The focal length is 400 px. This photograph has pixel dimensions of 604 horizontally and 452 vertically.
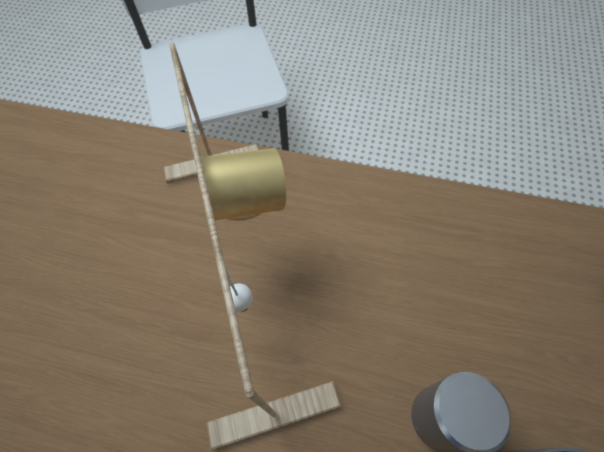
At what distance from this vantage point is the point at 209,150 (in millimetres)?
641

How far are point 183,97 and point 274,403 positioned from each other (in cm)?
37.0

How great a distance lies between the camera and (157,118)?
124.0cm

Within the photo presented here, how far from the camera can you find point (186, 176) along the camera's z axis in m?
0.659

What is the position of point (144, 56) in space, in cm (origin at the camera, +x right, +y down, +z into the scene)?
(-54.2, -58.6, 138.0)

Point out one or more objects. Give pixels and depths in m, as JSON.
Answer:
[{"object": "bulb", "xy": [241, 297], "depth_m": 0.420}, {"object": "mug", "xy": [244, 184], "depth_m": 0.410}, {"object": "can", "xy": [462, 415], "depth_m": 0.391}]

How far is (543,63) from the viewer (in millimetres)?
1989

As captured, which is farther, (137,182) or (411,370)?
(137,182)

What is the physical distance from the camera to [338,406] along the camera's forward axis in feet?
1.599

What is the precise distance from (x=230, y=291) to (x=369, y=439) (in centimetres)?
28.9

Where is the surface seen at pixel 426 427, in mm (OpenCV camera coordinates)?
(133, 215, 431)

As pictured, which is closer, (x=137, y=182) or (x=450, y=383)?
(x=450, y=383)

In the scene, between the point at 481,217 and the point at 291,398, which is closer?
the point at 291,398

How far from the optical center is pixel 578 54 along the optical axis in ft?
6.608

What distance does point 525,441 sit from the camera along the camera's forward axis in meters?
0.476

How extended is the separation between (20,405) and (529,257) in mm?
713

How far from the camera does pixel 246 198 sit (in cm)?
41.5

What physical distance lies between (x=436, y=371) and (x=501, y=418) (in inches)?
5.01
